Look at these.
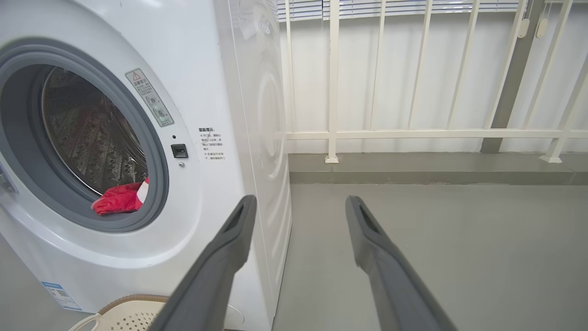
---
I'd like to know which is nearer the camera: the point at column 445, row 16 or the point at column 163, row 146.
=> point at column 163, row 146
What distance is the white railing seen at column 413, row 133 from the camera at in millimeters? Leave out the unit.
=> 1211
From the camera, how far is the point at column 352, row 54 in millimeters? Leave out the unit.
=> 1201
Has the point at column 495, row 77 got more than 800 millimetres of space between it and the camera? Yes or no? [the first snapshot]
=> yes
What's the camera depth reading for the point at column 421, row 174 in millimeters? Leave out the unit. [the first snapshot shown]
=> 1152
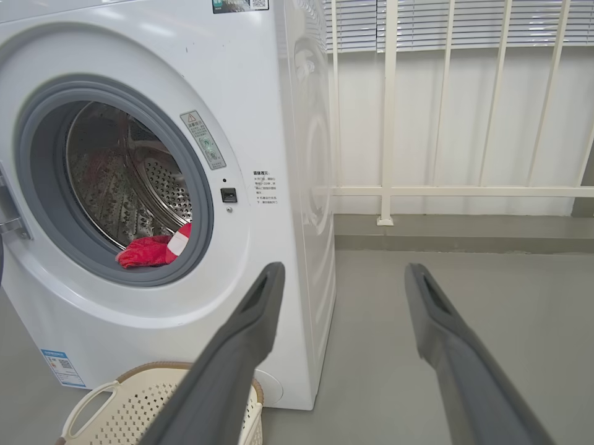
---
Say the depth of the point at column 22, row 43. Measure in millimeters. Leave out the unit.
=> 459
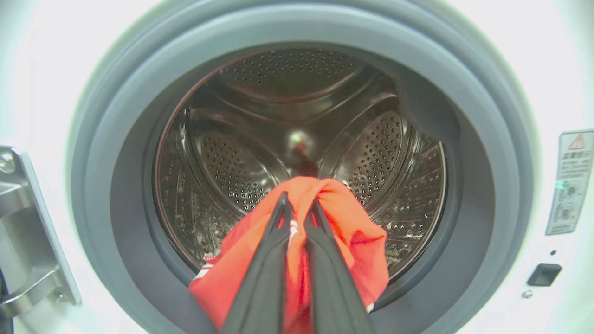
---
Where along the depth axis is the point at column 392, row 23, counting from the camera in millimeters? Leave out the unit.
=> 109
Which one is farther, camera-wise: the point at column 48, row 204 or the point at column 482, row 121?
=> point at column 48, row 204
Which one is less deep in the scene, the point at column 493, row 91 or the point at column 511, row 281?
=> point at column 493, row 91
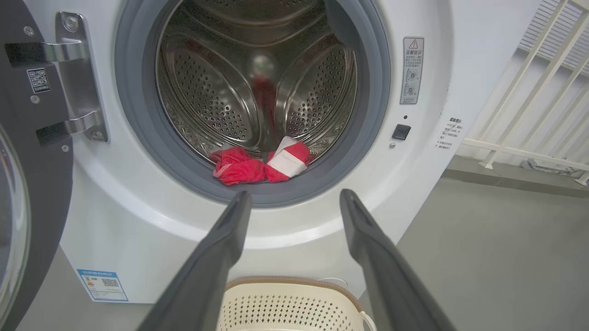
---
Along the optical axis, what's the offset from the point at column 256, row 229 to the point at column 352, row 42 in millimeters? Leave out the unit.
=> -123
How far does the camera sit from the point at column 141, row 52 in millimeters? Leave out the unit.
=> 238
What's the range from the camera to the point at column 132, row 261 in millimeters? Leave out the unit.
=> 386
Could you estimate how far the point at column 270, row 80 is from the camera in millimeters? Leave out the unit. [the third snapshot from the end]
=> 389
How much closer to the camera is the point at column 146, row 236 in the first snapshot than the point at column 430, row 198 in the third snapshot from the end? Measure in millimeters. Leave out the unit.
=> 1015
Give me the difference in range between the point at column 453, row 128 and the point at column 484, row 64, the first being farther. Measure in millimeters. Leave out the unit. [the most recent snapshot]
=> 46
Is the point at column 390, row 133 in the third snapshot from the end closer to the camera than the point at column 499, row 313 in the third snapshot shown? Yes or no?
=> no
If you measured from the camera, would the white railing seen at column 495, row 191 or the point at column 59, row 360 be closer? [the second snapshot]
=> point at column 59, row 360
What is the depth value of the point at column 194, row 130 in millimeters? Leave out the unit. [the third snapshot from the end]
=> 453
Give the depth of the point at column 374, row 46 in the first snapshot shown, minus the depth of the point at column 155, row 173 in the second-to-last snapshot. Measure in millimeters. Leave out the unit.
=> 928
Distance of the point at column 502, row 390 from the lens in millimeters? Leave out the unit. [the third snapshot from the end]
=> 55
